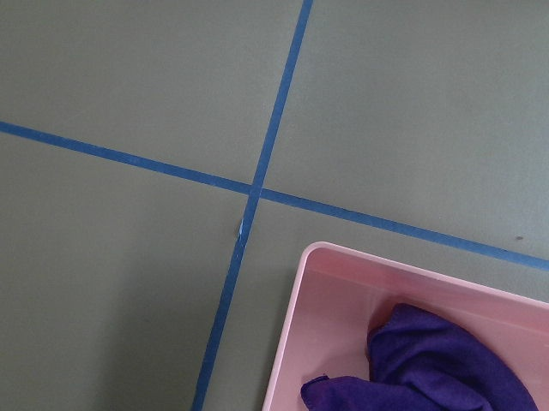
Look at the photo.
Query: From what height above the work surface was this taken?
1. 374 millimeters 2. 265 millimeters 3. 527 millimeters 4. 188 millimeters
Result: 1
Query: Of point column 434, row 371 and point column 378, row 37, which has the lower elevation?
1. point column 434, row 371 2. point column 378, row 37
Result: 2
